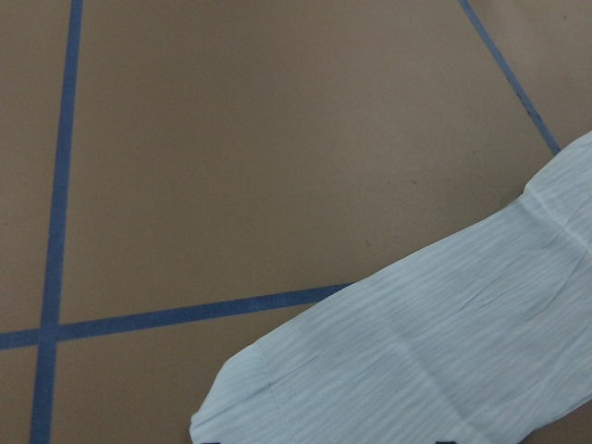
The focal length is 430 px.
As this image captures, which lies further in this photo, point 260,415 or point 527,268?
point 527,268

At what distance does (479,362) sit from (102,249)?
0.25m

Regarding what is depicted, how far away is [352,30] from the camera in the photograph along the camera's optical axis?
0.42 metres

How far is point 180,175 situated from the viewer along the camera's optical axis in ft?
1.01

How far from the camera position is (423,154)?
34.9 centimetres

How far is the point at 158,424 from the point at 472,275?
0.721ft

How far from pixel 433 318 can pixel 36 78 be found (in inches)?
13.52

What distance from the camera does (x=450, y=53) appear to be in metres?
0.42

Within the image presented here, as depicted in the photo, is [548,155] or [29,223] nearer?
[29,223]

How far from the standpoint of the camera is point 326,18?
1.377 ft

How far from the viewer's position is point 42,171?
294 mm

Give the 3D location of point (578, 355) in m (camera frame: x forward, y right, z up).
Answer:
(0.279, 0.184, -0.086)

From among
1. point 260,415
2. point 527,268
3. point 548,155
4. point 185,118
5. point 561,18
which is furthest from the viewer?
point 561,18

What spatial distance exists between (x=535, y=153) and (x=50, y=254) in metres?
0.38

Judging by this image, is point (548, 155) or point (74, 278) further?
point (548, 155)

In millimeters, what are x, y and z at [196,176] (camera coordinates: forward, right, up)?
(309, -72, 35)

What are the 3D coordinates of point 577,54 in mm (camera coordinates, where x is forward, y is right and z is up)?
(445, 293, 178)

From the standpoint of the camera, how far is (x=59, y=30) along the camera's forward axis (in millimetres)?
362

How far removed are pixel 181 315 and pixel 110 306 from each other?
0.138 ft

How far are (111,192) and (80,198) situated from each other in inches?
0.77

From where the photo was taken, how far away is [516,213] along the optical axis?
33.1 centimetres

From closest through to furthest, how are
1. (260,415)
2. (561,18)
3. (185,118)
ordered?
(260,415) < (185,118) < (561,18)

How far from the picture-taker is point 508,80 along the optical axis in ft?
1.34
